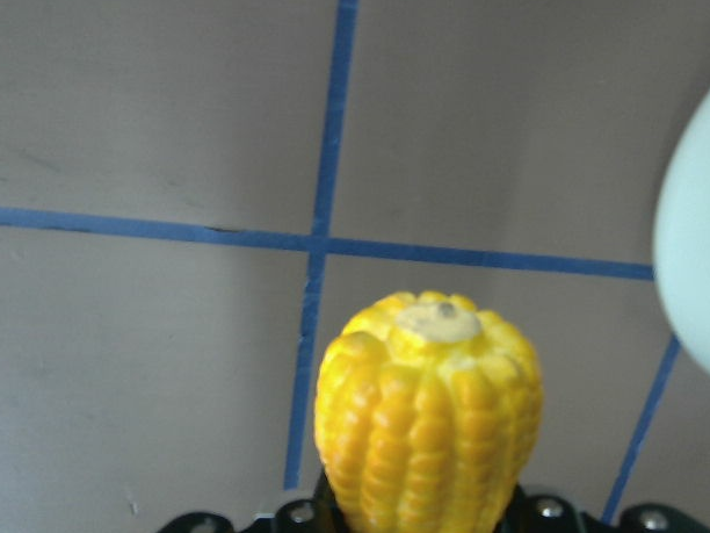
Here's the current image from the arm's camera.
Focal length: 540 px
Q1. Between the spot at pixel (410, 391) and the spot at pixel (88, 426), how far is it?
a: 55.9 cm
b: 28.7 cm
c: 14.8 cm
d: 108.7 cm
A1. b

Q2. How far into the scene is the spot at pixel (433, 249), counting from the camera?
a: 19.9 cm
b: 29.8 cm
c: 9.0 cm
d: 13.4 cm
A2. b

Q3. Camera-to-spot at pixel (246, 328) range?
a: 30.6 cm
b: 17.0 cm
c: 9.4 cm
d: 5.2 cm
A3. a

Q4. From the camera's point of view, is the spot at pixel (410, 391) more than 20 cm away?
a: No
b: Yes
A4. a

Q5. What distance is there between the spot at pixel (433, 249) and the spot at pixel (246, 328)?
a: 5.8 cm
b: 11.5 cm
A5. b

